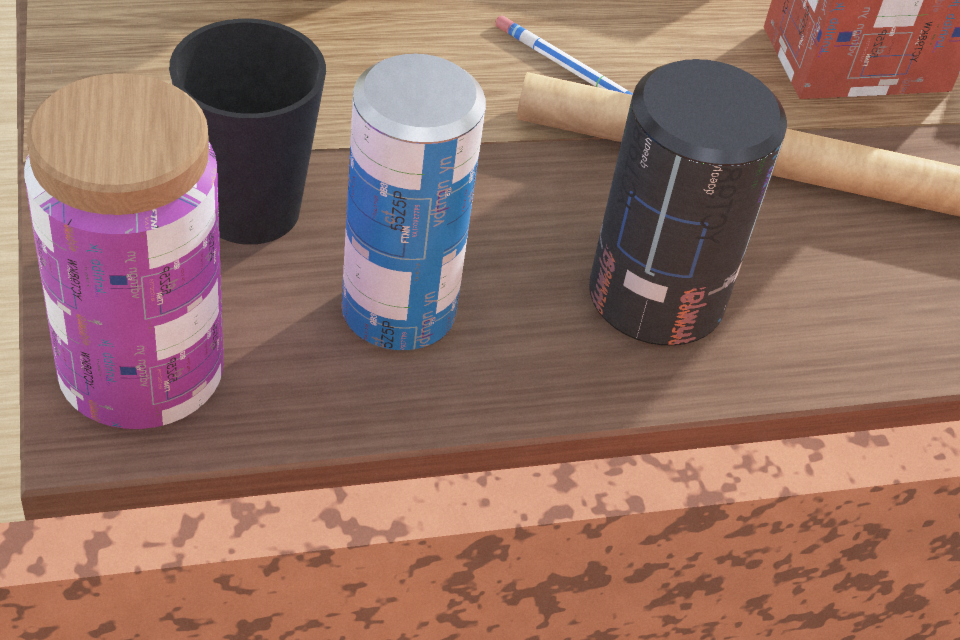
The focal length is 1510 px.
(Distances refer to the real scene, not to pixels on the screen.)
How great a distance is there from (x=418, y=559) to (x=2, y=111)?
5.851 ft

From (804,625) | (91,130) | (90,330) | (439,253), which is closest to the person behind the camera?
(804,625)

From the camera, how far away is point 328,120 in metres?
0.780

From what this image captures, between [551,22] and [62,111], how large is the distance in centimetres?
36.8

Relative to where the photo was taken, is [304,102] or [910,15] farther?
[910,15]

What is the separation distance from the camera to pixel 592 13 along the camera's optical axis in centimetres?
86.4

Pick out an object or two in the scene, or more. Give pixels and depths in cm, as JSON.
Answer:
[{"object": "cup", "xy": [257, 142], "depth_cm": 65.9}, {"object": "pen", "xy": [557, 55], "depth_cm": 82.5}]

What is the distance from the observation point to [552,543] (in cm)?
43.2

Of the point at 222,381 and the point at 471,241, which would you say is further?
the point at 471,241

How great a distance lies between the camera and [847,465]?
44.8cm

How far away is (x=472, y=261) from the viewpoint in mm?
726

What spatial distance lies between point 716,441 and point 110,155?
30.3cm

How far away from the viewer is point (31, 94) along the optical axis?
769 millimetres

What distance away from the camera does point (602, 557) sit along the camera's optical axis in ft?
1.455

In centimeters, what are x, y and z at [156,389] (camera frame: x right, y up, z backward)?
(-13.2, -2.8, -61.6)

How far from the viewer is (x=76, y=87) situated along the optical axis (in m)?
0.566

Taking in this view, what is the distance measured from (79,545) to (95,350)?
204 millimetres

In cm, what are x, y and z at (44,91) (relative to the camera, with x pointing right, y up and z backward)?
(-22.3, 11.7, -77.2)
